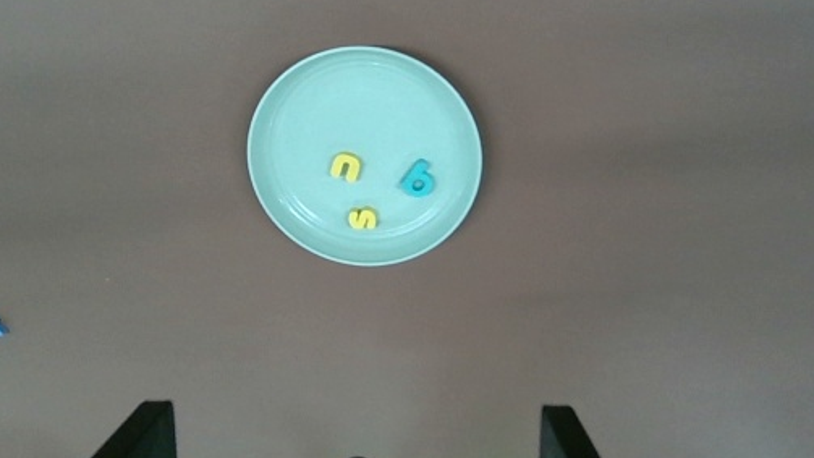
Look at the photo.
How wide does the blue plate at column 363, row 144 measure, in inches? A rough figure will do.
8 in.

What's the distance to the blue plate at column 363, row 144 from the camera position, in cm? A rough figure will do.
55 cm.

